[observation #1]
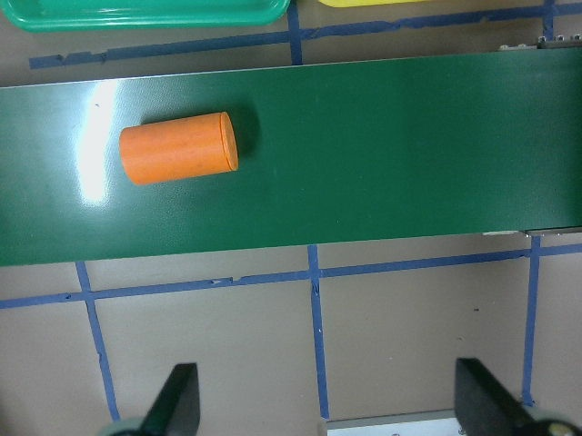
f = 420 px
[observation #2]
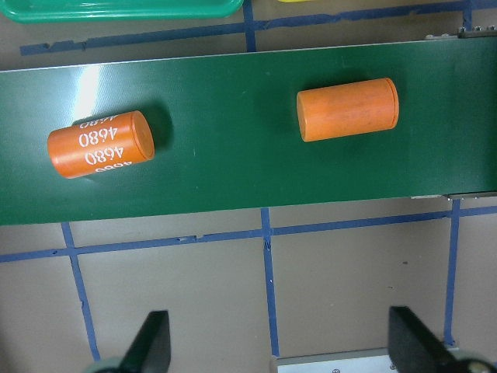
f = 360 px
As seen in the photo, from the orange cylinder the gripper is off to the right.
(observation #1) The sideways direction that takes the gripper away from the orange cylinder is right.
